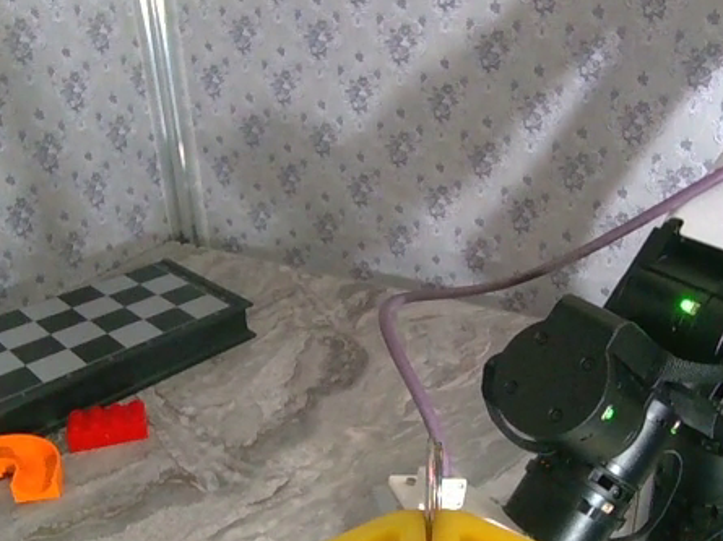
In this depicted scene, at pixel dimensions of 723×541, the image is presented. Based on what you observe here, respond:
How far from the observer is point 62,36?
0.829 meters

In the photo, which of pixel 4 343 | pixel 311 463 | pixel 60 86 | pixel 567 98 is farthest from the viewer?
pixel 60 86

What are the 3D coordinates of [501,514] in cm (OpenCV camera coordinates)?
(7.9, 13.8, 34.8)

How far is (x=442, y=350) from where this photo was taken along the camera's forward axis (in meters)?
0.697

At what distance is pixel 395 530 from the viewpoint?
8.1cm

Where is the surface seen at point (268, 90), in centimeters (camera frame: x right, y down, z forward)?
(-12.6, -24.9, 91.4)

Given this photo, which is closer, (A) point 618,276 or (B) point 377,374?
(B) point 377,374

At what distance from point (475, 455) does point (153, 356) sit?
333 millimetres

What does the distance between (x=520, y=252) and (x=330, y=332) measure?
0.908 ft

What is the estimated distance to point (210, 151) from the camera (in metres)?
1.000

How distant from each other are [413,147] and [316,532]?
20.73 inches

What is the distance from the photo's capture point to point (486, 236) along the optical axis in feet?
2.765

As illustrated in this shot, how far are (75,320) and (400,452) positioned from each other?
37.8cm

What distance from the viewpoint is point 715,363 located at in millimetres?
308

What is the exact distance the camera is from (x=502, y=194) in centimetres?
81.2

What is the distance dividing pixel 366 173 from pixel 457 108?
0.530 ft

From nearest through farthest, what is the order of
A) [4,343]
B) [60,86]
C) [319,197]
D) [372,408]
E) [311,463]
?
[311,463], [372,408], [4,343], [60,86], [319,197]

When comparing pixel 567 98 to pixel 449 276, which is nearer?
pixel 567 98

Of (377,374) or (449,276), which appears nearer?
(377,374)

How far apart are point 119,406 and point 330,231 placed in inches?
17.63

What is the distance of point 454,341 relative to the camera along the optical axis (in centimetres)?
71.5

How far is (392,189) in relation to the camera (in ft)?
2.897

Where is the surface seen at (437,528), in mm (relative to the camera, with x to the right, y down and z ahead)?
(10, 33, 80)
